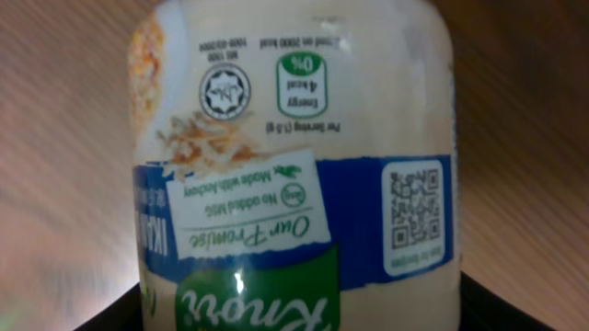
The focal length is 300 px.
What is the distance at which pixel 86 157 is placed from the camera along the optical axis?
0.140 m

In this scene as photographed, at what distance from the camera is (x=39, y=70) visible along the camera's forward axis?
0.130 metres

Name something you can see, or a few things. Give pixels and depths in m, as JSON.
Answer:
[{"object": "cream jar", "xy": [294, 138], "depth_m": 0.051}]

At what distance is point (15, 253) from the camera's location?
165mm

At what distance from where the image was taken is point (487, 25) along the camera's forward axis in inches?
4.09

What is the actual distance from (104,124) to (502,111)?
166 mm

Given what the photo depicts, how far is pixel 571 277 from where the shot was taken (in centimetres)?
12.9

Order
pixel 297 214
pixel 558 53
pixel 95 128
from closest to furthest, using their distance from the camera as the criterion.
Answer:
pixel 297 214, pixel 558 53, pixel 95 128

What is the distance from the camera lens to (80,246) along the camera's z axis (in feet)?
0.517

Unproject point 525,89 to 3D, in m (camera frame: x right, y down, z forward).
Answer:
(0.086, -0.028, 0.109)

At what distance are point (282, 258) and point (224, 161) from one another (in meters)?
0.020

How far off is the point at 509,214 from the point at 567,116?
4.3 cm

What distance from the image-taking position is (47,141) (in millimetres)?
140

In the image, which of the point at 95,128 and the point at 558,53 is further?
the point at 95,128

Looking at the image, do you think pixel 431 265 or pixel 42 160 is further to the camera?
pixel 42 160

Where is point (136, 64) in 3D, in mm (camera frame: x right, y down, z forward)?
(-33, -21, 63)

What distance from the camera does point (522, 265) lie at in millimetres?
130

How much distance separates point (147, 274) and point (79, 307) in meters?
0.157
